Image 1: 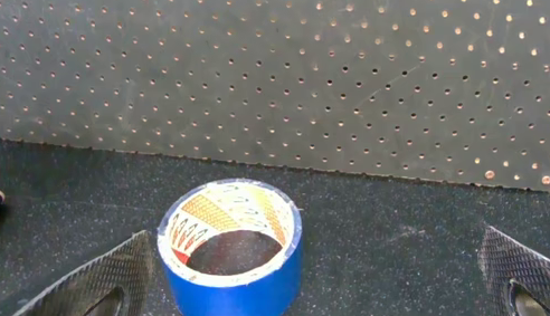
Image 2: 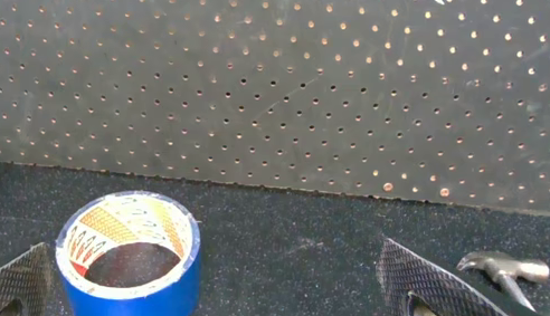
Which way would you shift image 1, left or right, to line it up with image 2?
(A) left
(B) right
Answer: A
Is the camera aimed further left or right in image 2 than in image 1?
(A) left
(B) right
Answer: B
